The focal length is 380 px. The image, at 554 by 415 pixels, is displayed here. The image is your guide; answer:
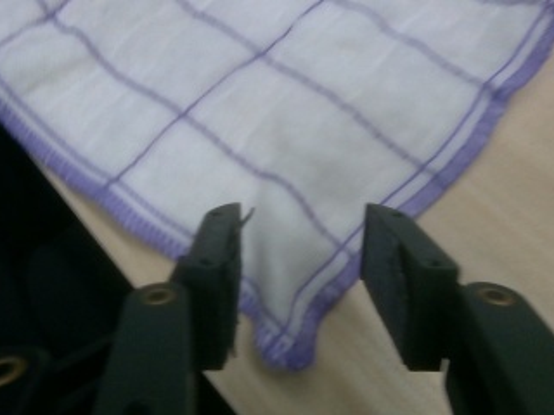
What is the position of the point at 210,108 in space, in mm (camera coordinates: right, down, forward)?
(-32, -48, 181)

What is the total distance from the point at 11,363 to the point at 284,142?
5.34 inches

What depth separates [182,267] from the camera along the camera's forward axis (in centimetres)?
7.5

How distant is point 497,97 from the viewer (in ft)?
0.582

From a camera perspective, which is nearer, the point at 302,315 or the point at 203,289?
the point at 203,289

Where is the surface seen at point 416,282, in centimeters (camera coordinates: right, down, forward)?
(2.7, 1.5, 7.4)

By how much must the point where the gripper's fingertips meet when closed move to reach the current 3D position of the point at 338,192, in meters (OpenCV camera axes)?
(0.020, -0.015, 0.051)

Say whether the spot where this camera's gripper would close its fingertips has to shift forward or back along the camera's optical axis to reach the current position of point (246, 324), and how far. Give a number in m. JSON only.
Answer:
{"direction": "forward", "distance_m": 0.033}

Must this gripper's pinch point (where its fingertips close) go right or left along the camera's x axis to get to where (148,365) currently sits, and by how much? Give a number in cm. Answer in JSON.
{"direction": "left", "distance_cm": 2.4}

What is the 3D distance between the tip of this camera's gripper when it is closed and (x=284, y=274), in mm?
41

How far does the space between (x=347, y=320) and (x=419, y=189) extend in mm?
65

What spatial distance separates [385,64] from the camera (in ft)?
0.611

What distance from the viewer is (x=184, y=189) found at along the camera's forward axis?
16.4 centimetres

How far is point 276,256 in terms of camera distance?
0.152 meters

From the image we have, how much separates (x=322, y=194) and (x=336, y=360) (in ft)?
0.219

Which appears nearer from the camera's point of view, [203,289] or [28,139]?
[203,289]

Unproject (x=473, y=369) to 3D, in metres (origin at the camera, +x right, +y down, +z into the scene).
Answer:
(0.033, 0.027, 0.064)

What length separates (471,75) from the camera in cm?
18.2

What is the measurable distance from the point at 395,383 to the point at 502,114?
0.422 ft

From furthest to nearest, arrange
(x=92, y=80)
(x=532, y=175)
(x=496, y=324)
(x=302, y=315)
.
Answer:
(x=92, y=80)
(x=532, y=175)
(x=302, y=315)
(x=496, y=324)

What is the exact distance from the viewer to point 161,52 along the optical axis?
0.193 m

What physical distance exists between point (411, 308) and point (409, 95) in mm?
132

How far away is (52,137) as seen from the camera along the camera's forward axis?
17.5 cm

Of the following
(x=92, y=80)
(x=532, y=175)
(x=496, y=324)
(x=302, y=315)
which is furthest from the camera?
(x=92, y=80)

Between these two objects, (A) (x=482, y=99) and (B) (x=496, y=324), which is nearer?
(B) (x=496, y=324)

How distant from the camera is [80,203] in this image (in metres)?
0.166

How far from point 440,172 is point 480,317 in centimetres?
11.6
